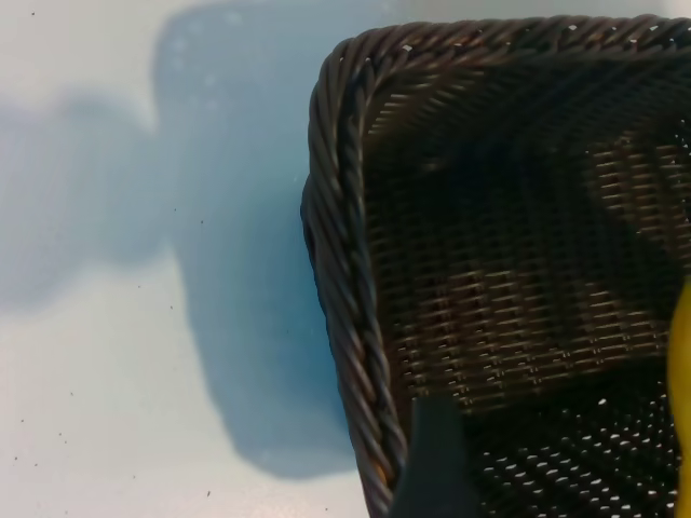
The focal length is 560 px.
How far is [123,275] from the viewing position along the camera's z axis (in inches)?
5.04

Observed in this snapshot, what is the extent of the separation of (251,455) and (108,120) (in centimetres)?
8.6

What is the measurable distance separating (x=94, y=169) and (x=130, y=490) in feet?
0.238

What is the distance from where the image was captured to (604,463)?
149 millimetres

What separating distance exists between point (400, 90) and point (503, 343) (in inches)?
3.00

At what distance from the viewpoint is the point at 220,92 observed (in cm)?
14.1

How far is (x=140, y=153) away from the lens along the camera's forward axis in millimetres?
132

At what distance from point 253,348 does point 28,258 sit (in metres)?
0.053

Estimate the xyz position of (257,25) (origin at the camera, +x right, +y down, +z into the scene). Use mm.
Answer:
(-25, -57, 146)

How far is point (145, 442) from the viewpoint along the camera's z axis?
0.418ft

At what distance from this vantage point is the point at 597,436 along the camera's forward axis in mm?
151

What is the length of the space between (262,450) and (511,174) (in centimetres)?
9.7

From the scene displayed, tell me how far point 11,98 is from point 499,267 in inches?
4.89

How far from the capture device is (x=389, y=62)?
107 millimetres

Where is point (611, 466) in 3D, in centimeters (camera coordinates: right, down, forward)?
(6.9, 5.9, 14.9)

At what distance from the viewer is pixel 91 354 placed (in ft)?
0.409

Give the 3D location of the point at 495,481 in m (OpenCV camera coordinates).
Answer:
(0.037, 0.061, 0.144)

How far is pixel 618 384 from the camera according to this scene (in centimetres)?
15.6
